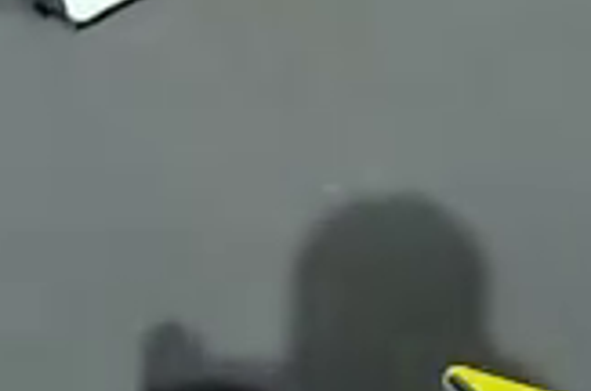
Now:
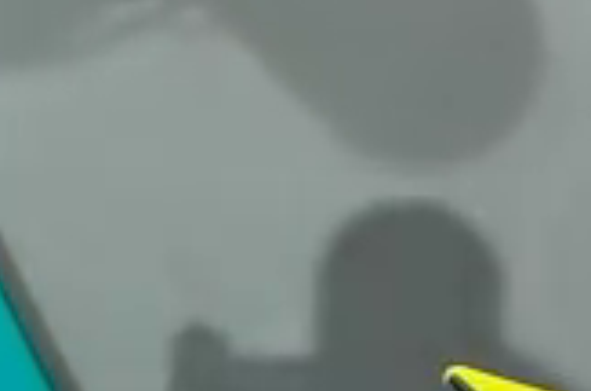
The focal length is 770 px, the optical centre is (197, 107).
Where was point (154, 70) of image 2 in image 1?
[108, 247]
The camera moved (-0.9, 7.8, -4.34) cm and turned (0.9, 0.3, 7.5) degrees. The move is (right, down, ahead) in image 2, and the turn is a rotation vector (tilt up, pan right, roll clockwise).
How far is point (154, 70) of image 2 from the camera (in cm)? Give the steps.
Same point in image 1: (108, 247)
Lens distortion: small
Without the rotation = (108, 247) rotated by (-0.9, -0.3, -7.5) degrees = (124, 270)
Disparity in y = 270 − 70 = 200 px
Pixels from centre = 270 − 107 = 163 px
Depth = (focal length × move down − pixels from centre × move ahead) / disparity = (770 × 7.8 − 163 × (-4.34)) / 200 = (6006 − (-707.42)) / 200 = 6713.42 / 200 = 33.6 cm
